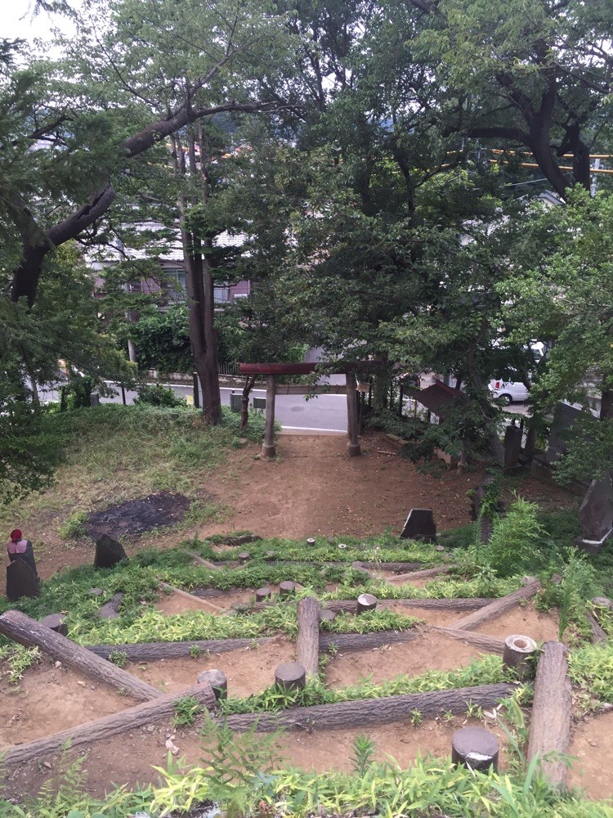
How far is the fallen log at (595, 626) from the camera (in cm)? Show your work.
Endpoints: (589, 612), (595, 644)
True size ≈ 25.3 cm
Apparent size = sqrt((595 - 589)^2 + (644 - 612)^2) = 33 px
Focal length ≈ 560 px
Distance = focal length * true size / apparent size = 560 * 25.3 / 33 = 429.3 cm
